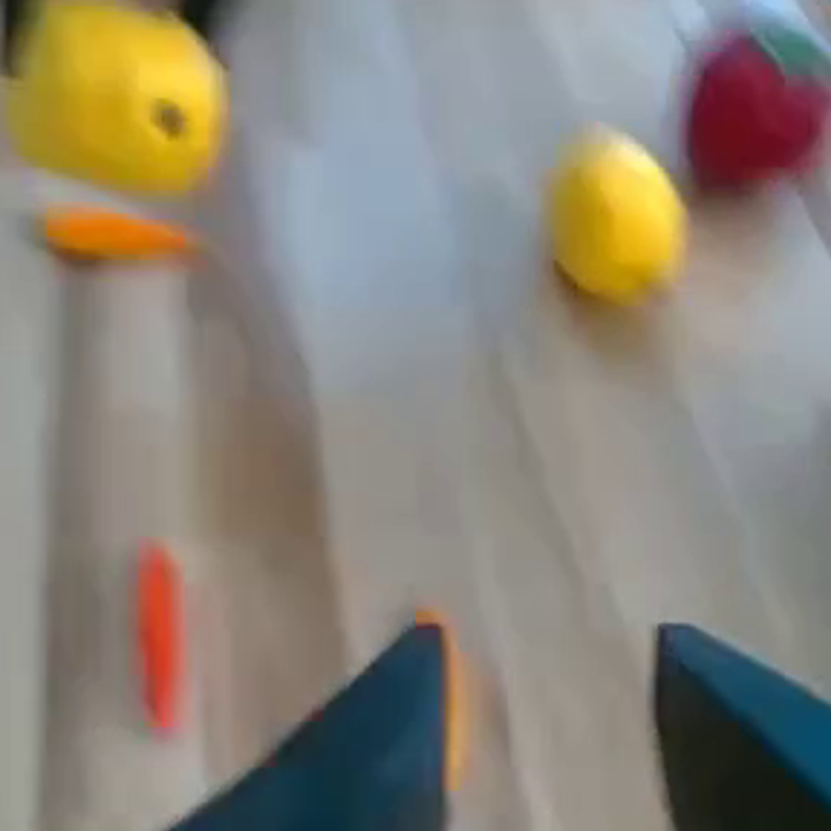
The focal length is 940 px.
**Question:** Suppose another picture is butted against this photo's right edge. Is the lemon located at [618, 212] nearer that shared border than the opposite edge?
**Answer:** Yes

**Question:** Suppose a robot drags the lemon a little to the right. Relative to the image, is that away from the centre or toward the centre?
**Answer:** Away from the centre

